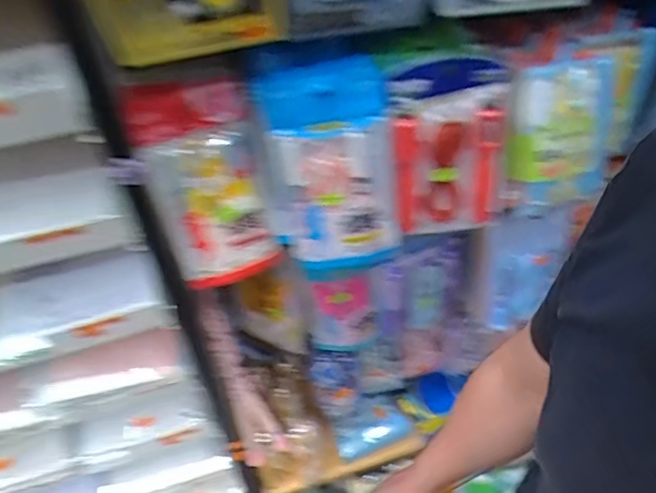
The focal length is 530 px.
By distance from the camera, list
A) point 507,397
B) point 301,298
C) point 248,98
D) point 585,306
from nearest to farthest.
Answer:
point 585,306 < point 507,397 < point 248,98 < point 301,298

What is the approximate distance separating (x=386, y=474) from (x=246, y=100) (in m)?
0.897

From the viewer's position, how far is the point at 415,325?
3.147 ft

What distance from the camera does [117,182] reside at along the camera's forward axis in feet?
1.900

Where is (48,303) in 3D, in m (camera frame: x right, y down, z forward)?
(-0.376, 0.076, 0.707)

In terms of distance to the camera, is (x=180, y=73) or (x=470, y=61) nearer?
(x=180, y=73)

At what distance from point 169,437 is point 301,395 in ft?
1.017

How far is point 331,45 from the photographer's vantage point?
678 mm

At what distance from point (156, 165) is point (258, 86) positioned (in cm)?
16.4

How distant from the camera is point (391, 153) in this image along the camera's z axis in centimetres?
70.6

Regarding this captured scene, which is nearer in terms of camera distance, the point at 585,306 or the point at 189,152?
the point at 585,306

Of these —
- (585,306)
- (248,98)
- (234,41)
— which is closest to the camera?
(585,306)

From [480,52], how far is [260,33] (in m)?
0.309

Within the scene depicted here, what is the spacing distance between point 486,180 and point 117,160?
19.32 inches

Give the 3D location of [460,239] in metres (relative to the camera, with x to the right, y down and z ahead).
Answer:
(0.225, -0.012, 0.895)

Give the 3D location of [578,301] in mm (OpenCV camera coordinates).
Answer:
(148, 33, 312)

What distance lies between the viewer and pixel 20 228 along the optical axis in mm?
607

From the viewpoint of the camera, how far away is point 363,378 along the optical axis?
1.087 meters

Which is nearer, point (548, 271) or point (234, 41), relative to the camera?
point (234, 41)

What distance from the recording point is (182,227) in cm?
67.8

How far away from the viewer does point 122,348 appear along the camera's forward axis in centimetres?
75.7

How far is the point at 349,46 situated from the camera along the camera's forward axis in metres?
0.692

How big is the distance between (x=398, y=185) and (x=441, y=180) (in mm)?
61
